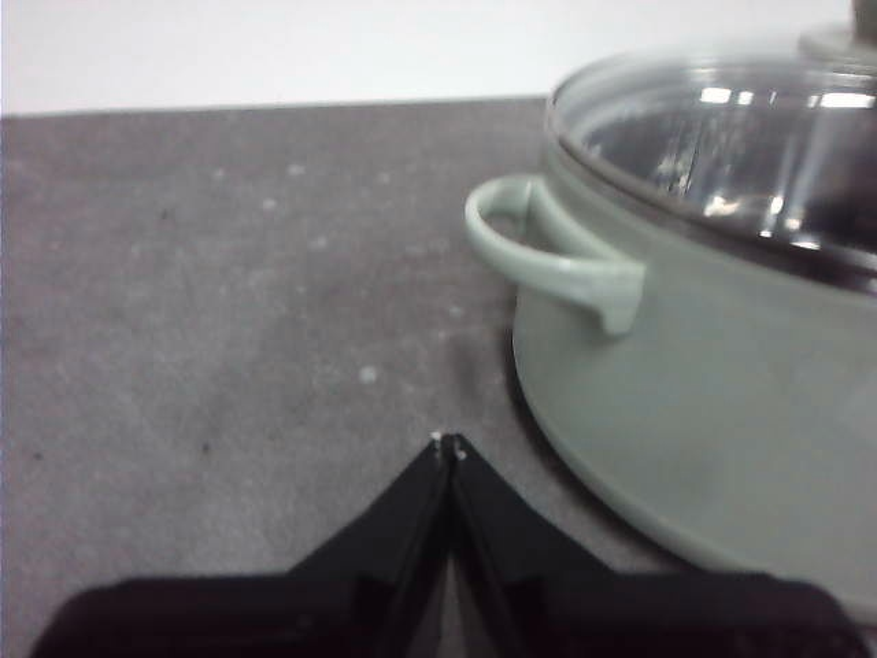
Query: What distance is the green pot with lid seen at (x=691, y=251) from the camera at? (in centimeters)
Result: 16.7
